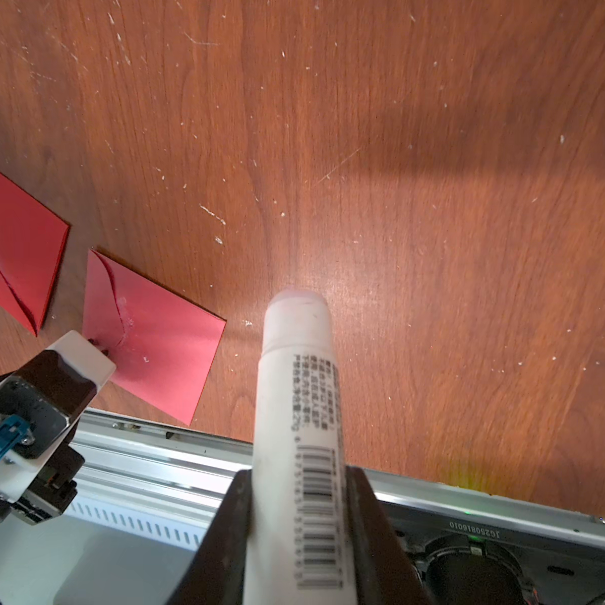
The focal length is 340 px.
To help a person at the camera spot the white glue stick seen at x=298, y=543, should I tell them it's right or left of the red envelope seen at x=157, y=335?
right
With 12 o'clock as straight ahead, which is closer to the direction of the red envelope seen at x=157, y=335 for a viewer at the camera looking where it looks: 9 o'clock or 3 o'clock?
9 o'clock
